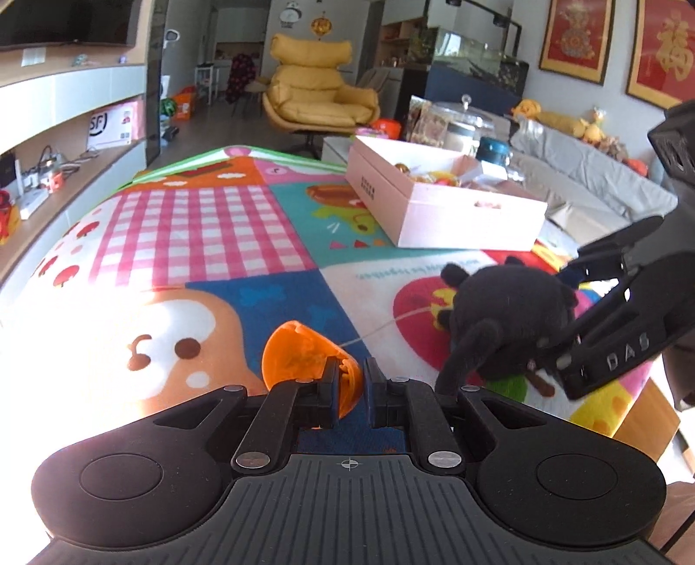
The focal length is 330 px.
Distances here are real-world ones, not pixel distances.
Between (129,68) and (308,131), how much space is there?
120.4 cm

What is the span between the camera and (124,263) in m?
0.22

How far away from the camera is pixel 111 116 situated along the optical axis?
1345 mm

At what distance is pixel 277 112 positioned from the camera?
1.71 meters

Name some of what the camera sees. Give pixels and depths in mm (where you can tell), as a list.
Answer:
- plush toy (508, 317): 160 mm
- orange plastic shell (299, 356): 144 mm
- colourful play mat (195, 226): 284 mm
- yellow armchair (317, 96)
- sofa (577, 174): 1651 mm

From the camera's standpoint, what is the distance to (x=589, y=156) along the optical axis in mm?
1549

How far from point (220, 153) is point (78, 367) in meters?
0.43

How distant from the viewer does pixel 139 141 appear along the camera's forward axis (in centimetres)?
158.5

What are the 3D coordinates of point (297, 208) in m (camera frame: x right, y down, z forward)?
(-0.055, -0.087, 0.350)

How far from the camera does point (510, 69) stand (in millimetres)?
2035

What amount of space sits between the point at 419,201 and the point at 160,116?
256.9 cm

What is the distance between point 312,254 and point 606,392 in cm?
27.7

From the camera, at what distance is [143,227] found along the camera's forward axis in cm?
26.3

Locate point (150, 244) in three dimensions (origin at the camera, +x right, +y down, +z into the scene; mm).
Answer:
(-172, -37, 244)

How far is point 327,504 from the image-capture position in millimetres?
48

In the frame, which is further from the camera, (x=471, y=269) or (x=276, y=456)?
(x=471, y=269)

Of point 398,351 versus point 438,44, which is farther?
point 438,44

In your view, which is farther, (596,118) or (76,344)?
(596,118)
